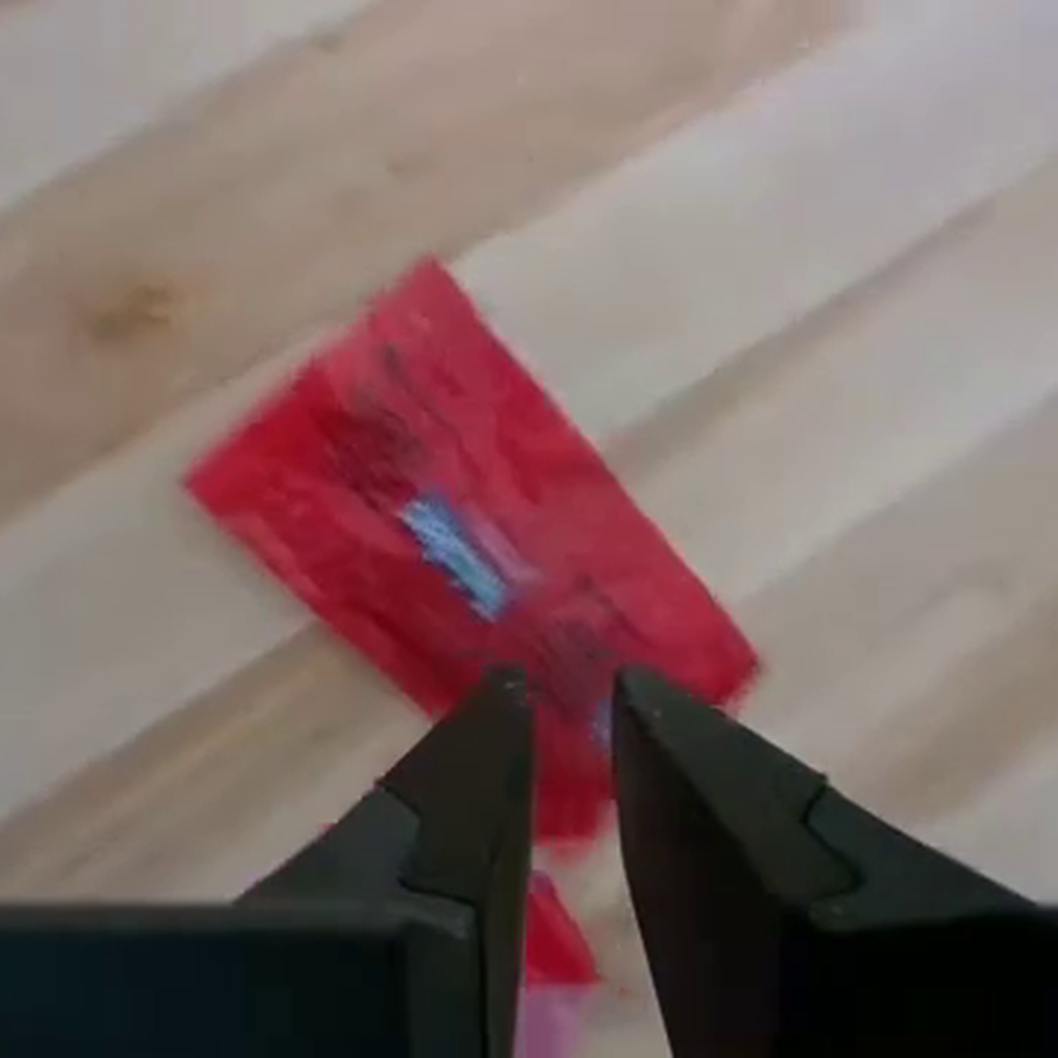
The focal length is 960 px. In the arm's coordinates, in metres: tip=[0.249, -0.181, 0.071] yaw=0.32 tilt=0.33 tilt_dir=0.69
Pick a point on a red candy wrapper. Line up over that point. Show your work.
Red candy wrapper: at (465, 559)
Spot straight below the gripper: (415, 548)
Error right in the picture ≈ 0.010 m
Error up in the picture ≈ -0.003 m
Picture right, in the arm's axes = (cos(yaw), sin(yaw)) = (cos(0.32), sin(0.32)) = (0.949, 0.315)
Picture up, in the arm's axes = (-sin(yaw), cos(yaw)) = (-0.315, 0.949)
Move = error right * picture right + error up * picture up = 0.010 * (0.949, 0.315) + (-0.003) * (-0.315, 0.949) = (0.010, 0.000) m
Goal = tip + move = (0.249, -0.181) + (0.010, 0.000) = (0.259, -0.181) m
Length of the move = sqrt(0.010^2 + 0.000^2) = 0.010 m
Already lined up (within 0.02 m)? 0.010 < 0.02, so yes
